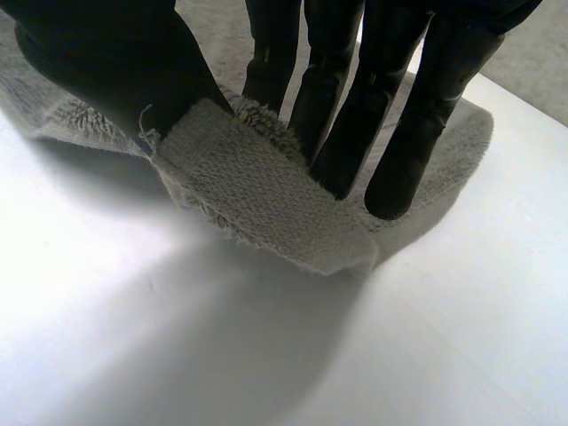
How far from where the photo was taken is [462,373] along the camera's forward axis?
0.597ft

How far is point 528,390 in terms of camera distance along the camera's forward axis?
0.613ft

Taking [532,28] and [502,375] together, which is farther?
[532,28]

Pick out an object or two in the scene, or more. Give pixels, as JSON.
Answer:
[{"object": "woven edge band", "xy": [258, 190]}]

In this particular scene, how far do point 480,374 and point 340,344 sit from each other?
8.0 centimetres

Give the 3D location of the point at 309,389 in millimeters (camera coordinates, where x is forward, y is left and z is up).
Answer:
(155, -13, -80)

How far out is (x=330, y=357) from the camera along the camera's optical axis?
0.168 metres

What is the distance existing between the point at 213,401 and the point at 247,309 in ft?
0.140

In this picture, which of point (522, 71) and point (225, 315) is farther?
point (522, 71)

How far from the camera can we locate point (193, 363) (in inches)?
5.88

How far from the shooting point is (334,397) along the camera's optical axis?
15.6cm

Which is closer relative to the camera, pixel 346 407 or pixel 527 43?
pixel 346 407

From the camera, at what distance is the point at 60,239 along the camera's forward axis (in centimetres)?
16.7

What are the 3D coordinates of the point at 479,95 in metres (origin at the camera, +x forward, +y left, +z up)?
(0.520, -0.298, 0.172)

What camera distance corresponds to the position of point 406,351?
180mm

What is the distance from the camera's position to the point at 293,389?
154 mm

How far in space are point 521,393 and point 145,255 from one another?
20.9cm

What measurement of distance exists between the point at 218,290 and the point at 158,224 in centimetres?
4.8
